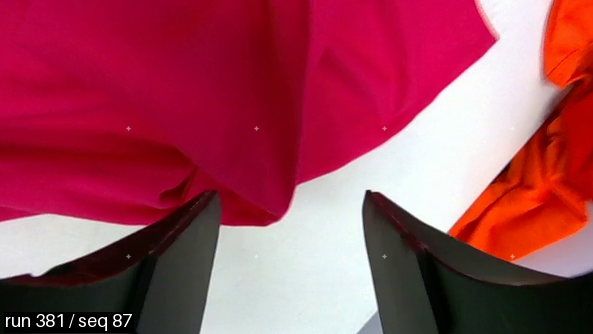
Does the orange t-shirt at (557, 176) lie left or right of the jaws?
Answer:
Confirmed: right.
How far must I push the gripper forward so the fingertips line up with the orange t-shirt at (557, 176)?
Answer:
About 5.2 in, forward only.
